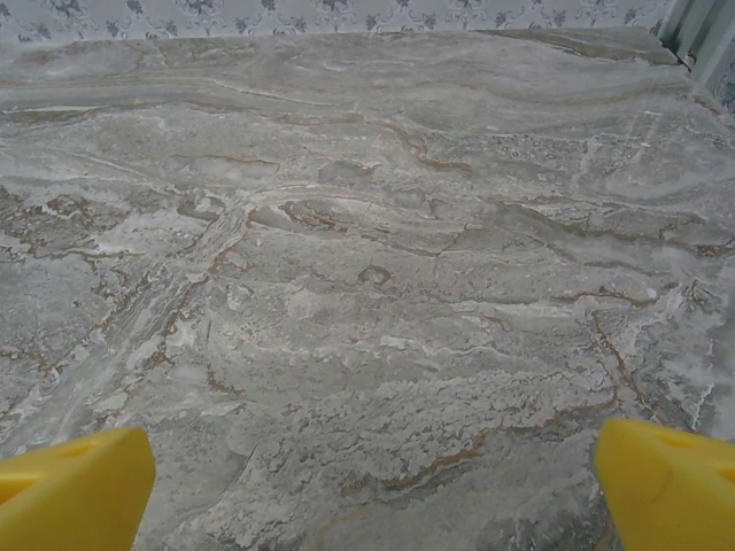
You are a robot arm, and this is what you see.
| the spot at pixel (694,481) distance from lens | 6.7 cm |
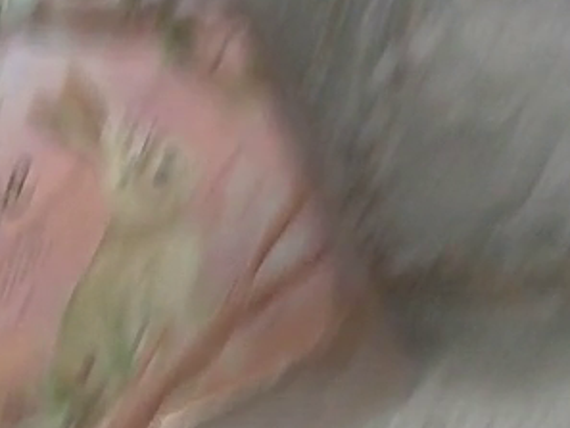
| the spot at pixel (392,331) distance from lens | 23.3 cm |
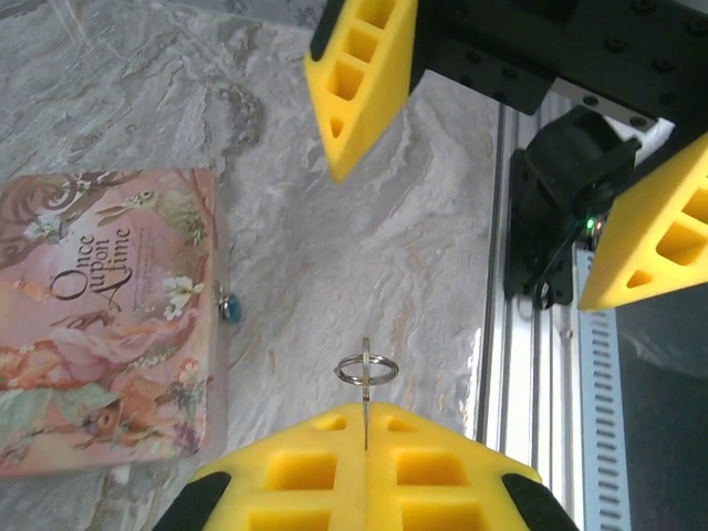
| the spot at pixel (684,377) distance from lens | 42.9 cm |
